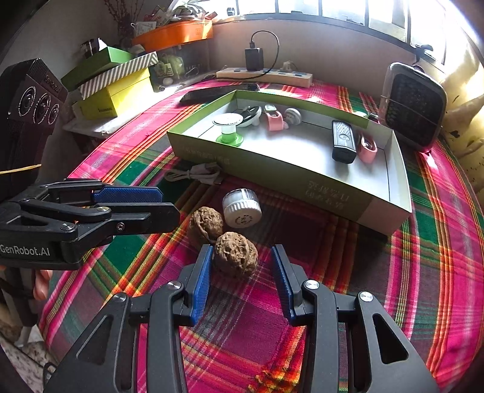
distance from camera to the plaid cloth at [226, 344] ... 3.6 inches
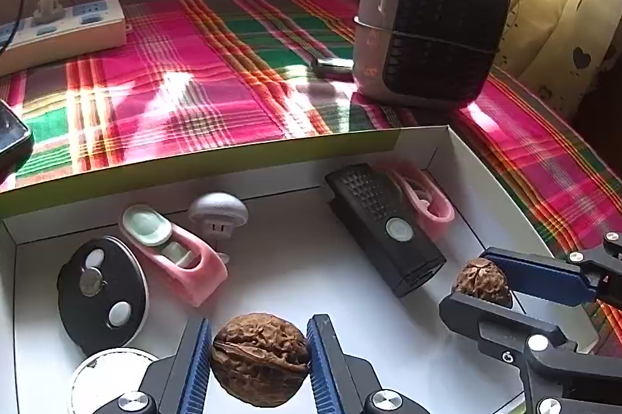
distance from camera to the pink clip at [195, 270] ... 5.6 inches
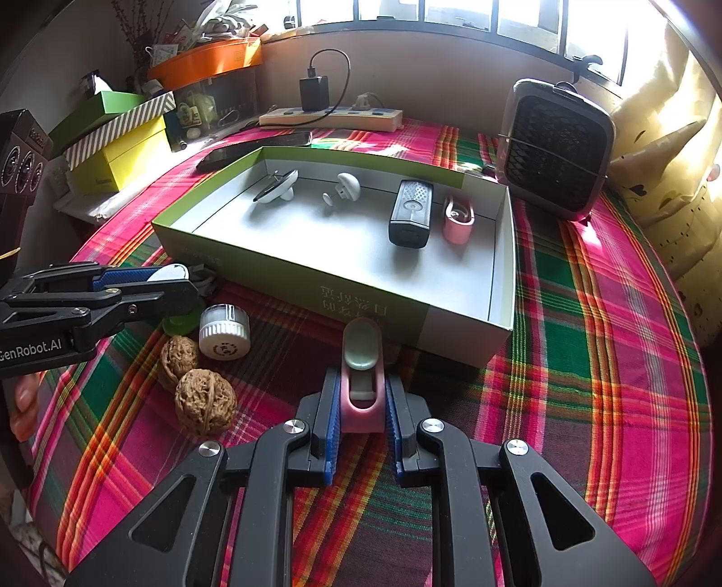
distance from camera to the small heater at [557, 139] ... 6.8 inches
